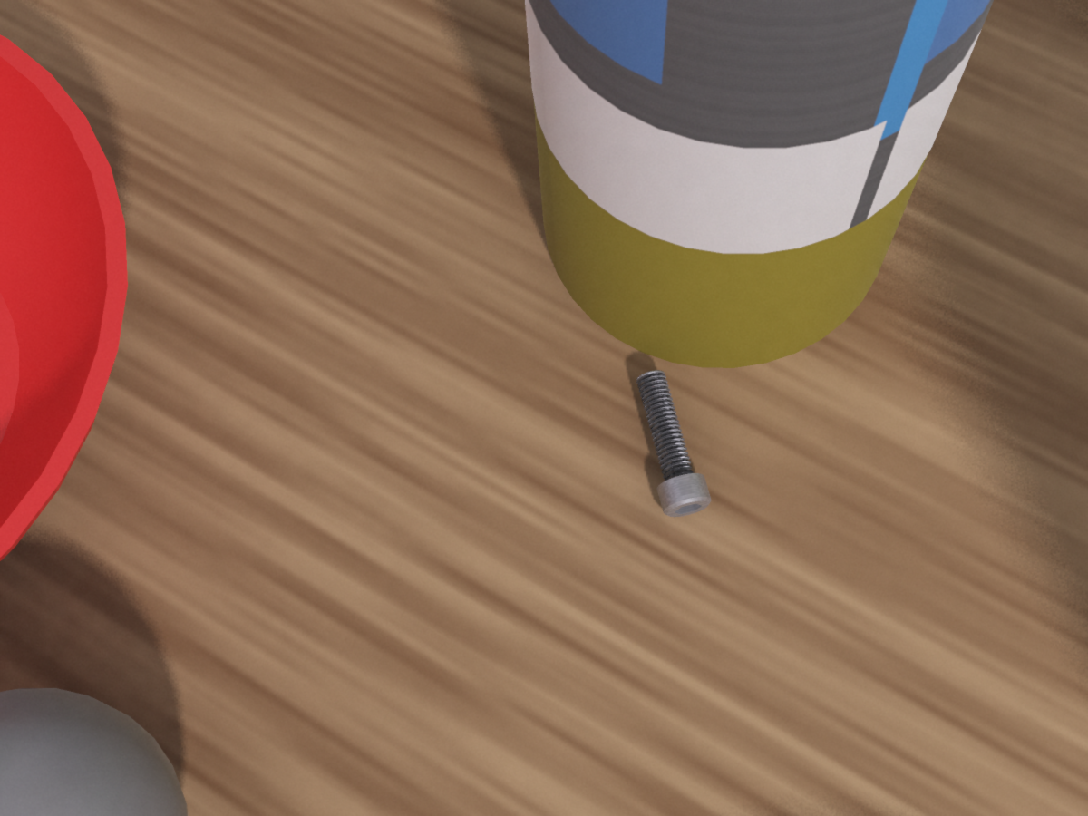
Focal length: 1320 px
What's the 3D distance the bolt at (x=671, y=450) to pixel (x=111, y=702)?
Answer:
Roughly 4 inches.
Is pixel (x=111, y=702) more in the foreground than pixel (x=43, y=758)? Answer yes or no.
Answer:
No.
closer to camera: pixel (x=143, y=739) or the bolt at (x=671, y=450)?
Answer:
Pixel (x=143, y=739).
